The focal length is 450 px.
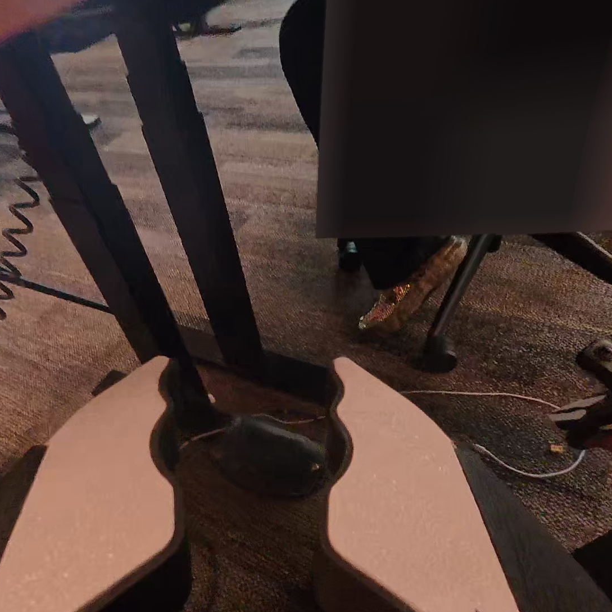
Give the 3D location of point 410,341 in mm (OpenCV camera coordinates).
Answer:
(219, 89, 1007)

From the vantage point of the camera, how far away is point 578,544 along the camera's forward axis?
0.665m

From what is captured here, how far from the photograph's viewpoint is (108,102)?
2.485 m

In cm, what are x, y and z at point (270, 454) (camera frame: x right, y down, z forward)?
(-6.6, 27.3, 78.5)

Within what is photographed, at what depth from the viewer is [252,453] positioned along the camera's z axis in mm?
793

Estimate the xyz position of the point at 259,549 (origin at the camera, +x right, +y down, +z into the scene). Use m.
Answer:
(-0.076, 0.406, 0.685)

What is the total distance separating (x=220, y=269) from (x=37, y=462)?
0.735 meters

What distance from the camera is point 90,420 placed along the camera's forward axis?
91mm

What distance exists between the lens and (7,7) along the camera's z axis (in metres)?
0.112

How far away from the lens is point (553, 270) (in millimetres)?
1129

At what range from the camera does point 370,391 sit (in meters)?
0.111

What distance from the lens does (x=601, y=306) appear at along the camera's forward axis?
102.7 cm

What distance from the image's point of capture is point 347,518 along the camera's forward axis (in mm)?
72
